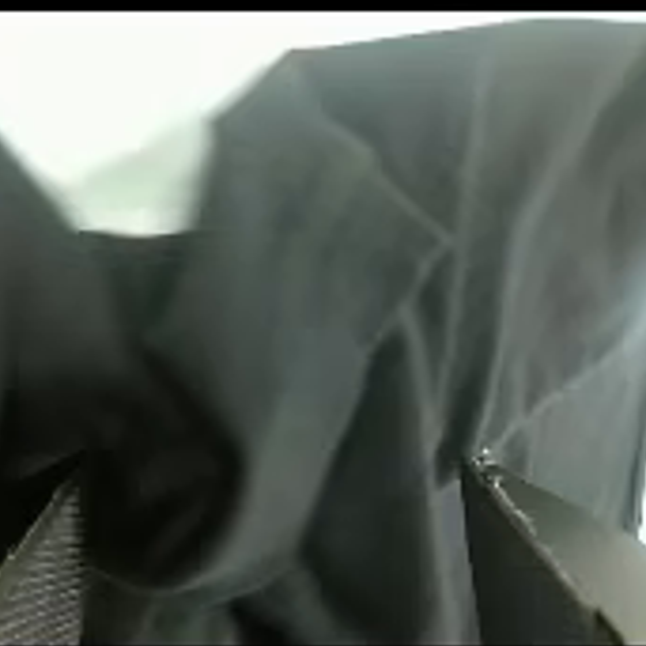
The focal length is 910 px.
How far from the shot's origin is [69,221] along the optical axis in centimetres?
18.8

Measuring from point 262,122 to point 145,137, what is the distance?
3.4 centimetres

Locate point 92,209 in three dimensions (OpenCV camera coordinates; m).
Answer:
(-0.049, -0.024, 0.191)

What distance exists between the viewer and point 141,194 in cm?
19.9

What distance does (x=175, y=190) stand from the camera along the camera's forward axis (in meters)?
0.206

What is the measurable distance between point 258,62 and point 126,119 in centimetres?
3.8

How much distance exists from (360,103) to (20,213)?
0.334ft

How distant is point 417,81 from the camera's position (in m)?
0.256

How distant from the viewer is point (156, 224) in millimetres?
205

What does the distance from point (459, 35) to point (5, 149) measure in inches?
5.64

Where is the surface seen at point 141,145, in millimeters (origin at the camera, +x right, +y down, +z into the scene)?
(-39, -38, 195)

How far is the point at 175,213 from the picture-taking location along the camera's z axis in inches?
8.21

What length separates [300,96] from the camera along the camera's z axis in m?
0.225

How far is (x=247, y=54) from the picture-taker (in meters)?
0.208

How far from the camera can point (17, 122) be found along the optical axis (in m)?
0.171

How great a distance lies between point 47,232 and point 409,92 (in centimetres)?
11.7

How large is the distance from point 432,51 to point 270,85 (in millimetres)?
62

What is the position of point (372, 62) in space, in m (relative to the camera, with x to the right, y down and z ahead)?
(0.013, -0.068, 0.240)
